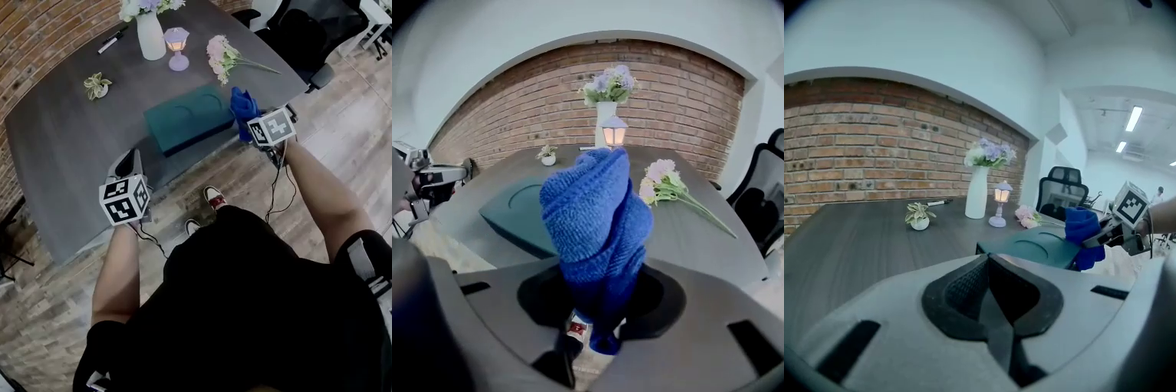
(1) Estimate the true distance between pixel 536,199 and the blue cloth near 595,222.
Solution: Around 172 mm.
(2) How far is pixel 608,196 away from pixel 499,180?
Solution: Around 563 mm.
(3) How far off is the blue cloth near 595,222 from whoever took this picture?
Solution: Around 57 mm.
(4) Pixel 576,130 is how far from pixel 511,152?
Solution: Around 699 mm.
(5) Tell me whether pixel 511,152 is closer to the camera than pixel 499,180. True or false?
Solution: False.
